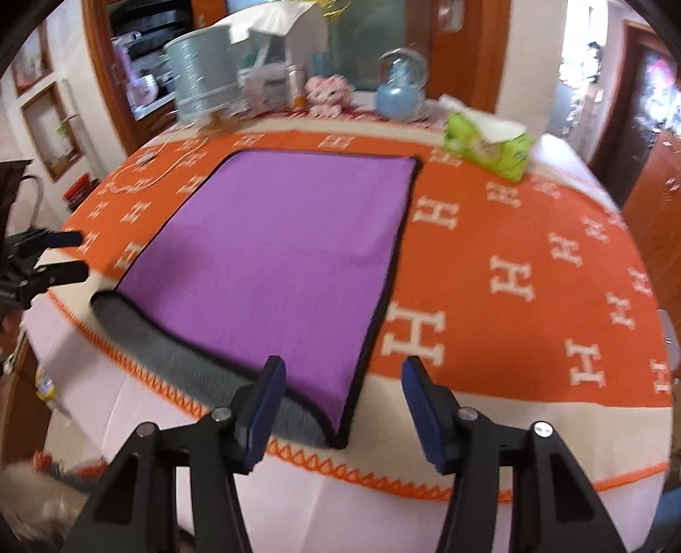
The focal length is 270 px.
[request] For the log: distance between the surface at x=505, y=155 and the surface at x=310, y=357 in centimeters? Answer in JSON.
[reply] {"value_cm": 36.2}
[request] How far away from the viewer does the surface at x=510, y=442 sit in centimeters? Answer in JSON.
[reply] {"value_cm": 6.1}
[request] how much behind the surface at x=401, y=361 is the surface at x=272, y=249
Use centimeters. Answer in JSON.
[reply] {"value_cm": 6.9}
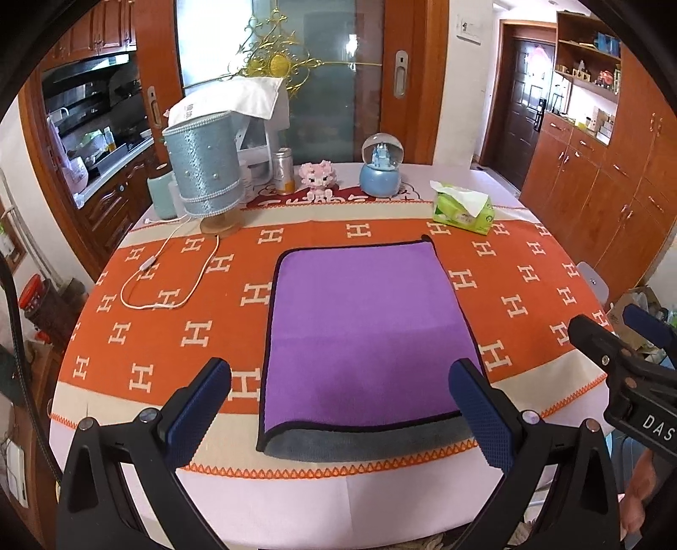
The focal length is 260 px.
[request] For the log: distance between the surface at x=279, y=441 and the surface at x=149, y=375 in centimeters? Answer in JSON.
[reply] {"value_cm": 22.5}
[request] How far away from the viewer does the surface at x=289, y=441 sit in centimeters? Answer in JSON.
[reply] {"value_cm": 23.8}
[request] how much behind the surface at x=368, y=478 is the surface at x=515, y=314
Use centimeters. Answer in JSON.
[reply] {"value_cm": 13.9}
